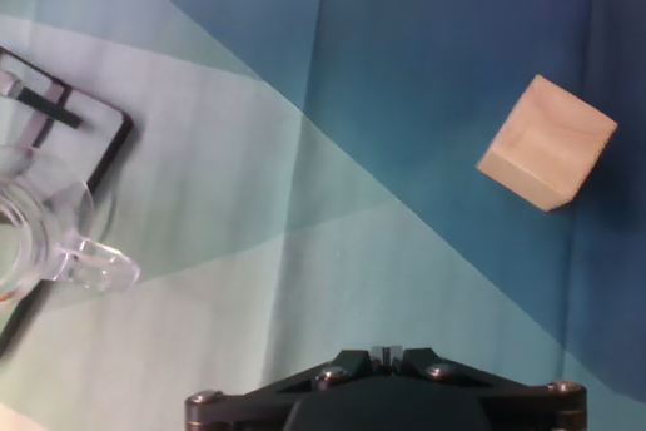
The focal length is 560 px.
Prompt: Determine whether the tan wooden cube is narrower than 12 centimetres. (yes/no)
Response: Yes.

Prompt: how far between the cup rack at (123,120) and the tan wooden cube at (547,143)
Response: Roughly 29.7 centimetres.

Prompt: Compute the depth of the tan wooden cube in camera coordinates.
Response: Around 35.9 centimetres.

